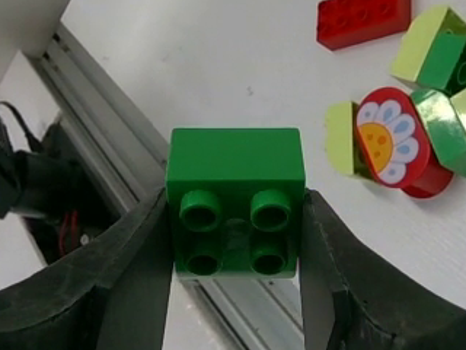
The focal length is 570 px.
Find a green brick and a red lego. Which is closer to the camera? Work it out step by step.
Green brick: at (452, 143), depth ≈ 29.5 cm
Red lego: at (370, 12), depth ≈ 37.1 cm
Depths: 29.5 < 37.1
Answer: green brick
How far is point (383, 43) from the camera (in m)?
0.381
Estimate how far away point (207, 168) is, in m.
0.130
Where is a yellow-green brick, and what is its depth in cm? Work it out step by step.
Pixel: (439, 19)
Opposite edges: (392, 74), (454, 11)
Apparent span = √((454 − 392)² + (74 − 11)²) = 88 px
True span ≈ 4.9 cm
Distance from the camera = focal length × true span / apparent span = 570 × 4.9 / 88 = 31.7 cm
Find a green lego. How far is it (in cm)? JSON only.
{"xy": [235, 180], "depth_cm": 12.8}
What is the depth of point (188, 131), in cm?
13.9
